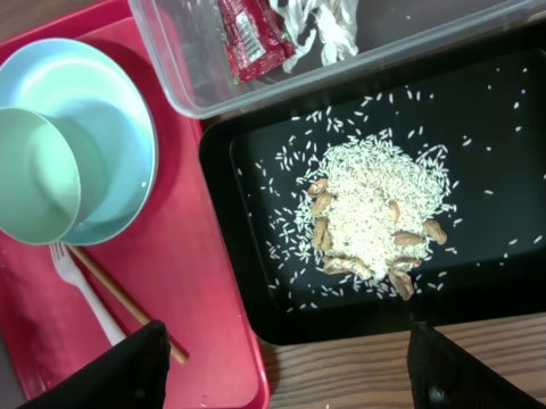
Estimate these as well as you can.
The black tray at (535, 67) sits 0.269 m from the gripper's fingertips.
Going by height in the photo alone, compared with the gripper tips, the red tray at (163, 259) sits higher.
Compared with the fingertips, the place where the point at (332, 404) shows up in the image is lower.
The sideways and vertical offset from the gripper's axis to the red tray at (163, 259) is 0.122 m to the left and 0.125 m down.
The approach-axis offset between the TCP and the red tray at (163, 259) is 0.229 m.
